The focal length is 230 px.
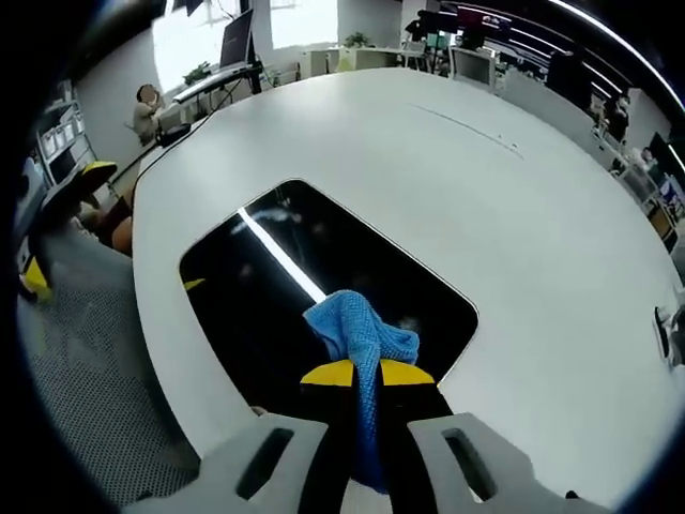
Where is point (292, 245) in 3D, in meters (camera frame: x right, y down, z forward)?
(-0.052, -0.010, 0.176)

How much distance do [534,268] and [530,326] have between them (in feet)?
0.203

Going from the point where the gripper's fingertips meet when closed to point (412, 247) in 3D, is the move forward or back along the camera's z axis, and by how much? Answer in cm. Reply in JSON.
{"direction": "forward", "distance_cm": 5.1}

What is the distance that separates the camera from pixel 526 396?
10.4cm

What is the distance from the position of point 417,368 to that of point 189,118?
2486mm

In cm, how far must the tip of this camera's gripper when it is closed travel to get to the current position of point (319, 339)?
3.6

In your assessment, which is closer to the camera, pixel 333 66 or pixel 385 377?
pixel 385 377

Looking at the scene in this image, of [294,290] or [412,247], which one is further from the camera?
[412,247]

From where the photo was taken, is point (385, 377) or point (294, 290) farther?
point (294, 290)

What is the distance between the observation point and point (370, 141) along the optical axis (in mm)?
282

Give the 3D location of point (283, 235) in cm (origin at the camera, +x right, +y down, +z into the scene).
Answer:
(-6.3, -1.9, 18.3)

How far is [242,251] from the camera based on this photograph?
175mm

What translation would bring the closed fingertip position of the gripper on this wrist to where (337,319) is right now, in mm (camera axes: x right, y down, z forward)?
(-22, -21, -5)

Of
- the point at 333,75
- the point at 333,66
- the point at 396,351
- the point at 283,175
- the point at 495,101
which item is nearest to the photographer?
the point at 396,351

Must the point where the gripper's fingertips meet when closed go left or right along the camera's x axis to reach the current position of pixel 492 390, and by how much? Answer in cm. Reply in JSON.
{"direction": "right", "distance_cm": 8.1}

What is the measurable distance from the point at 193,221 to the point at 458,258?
0.276m

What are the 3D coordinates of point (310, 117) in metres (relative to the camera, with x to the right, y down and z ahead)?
(-0.085, -0.259, 0.350)

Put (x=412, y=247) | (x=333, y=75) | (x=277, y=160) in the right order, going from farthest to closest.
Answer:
(x=333, y=75), (x=277, y=160), (x=412, y=247)

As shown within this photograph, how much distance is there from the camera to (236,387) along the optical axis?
0.114 m

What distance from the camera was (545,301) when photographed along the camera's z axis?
0.145m

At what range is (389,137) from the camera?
292 mm

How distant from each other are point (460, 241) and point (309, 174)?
0.175 metres

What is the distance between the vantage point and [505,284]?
157mm

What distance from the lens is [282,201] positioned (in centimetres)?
20.7

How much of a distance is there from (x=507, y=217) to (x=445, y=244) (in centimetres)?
9.6

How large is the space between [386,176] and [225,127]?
39.9 centimetres

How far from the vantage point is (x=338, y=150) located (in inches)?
10.58
